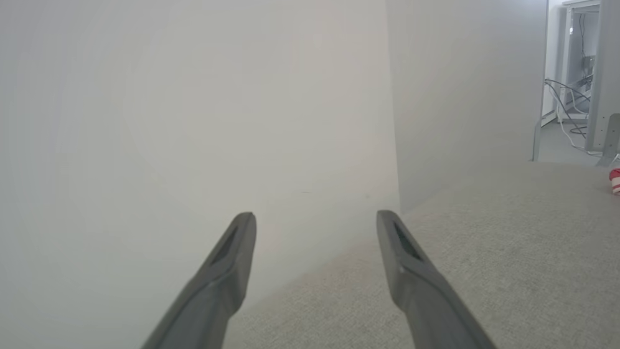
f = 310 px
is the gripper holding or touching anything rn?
No, the jaws are open with nothing between them.
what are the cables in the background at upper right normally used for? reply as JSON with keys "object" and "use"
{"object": "cables", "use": "carrying power or data between devices"}
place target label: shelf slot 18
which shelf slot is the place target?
Slot 18
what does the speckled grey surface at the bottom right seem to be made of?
Carpet-like textile
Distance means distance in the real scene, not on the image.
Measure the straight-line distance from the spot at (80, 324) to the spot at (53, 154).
approximately 0.208 metres
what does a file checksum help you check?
It helps you check whether a file has been changed or corrupted.
